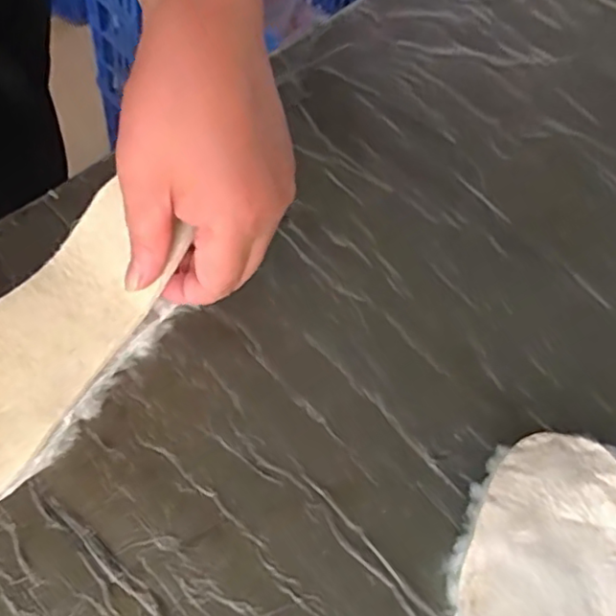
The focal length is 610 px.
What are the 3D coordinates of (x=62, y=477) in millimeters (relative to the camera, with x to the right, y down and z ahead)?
(-124, 85, 289)

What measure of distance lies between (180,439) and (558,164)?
0.32 metres

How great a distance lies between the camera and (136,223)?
0.966 feet

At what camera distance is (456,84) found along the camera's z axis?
0.48 metres

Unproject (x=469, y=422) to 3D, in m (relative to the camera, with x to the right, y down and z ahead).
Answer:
(0.089, 0.066, 0.349)

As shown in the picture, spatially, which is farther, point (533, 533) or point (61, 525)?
point (533, 533)

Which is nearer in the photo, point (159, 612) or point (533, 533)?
point (159, 612)

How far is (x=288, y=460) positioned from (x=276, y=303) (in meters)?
0.10

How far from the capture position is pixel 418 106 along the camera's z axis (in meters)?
0.46

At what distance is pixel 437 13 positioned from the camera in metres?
0.51

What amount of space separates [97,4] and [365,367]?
0.85 meters

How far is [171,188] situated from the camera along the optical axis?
0.913 feet

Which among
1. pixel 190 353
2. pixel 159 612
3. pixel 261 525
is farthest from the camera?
pixel 190 353

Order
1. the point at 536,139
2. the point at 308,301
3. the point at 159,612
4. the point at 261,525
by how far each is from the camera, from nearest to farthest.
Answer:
the point at 159,612 → the point at 261,525 → the point at 308,301 → the point at 536,139

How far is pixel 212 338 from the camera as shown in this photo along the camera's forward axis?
0.34 m

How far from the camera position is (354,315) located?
371mm

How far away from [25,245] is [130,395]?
10.9cm

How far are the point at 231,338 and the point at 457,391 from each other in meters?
0.13

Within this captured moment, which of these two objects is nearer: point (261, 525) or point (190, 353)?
point (261, 525)

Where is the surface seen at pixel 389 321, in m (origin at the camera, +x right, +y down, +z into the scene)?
(0.046, 0.012, 0.373)

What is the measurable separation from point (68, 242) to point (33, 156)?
0.26 metres

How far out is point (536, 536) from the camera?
305 mm

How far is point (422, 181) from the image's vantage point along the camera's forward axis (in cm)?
43.3
